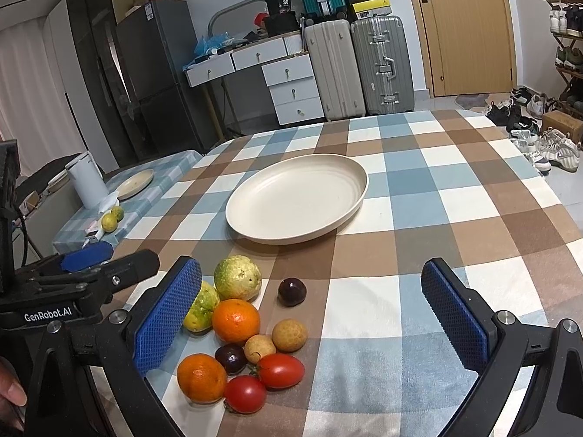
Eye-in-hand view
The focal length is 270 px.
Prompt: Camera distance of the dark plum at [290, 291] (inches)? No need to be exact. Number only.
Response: 9

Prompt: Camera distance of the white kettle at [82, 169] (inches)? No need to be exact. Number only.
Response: 32

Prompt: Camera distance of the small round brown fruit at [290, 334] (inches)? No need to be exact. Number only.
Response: 7

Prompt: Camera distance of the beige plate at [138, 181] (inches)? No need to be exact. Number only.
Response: 35

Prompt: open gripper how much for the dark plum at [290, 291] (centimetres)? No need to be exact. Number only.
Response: 3

